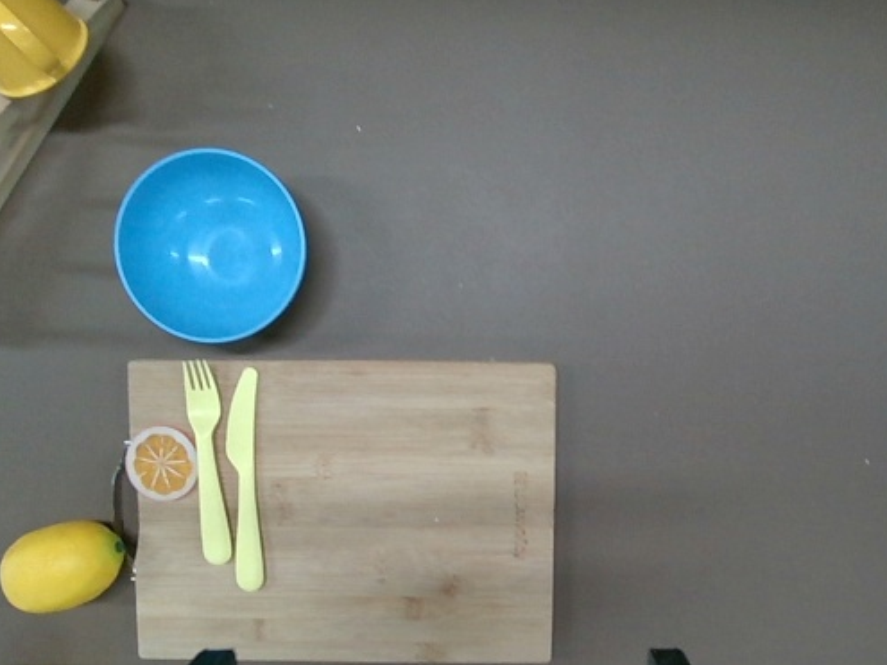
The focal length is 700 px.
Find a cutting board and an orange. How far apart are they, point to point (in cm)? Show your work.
Cutting board: at (407, 470), depth ≈ 53.9 cm
Orange: at (162, 456), depth ≈ 53.3 cm
Difference in the image plane ≈ 18.9 cm
Depth difference = 53.9 − 53.3 = 0.6 cm
Total distance = √(difference in the image plane² + depth difference²) = √(18.9² + 0.6²) = 18.9 cm
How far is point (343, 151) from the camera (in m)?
0.533
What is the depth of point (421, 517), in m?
0.541
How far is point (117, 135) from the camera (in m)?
0.532
